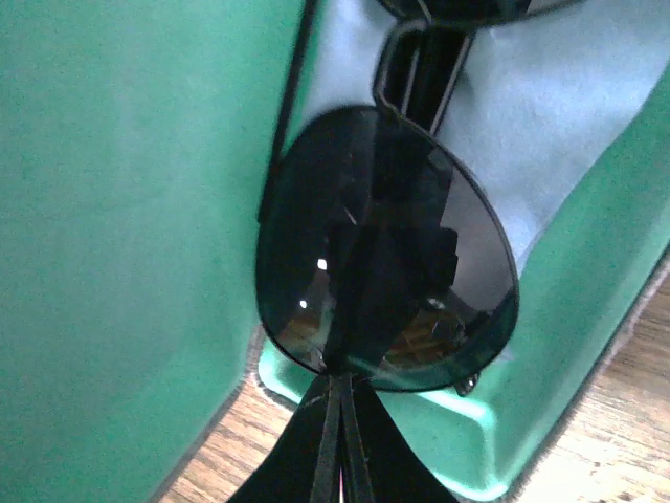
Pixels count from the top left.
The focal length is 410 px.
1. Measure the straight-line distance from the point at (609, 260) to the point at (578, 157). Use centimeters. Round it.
2
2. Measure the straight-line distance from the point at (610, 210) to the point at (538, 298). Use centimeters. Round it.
2
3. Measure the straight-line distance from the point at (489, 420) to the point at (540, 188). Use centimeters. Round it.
6
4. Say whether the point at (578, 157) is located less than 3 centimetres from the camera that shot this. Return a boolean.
false
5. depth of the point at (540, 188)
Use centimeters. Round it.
8
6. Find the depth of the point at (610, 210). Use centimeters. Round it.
8
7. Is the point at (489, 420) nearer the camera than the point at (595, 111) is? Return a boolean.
false
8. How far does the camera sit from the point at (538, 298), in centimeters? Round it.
9
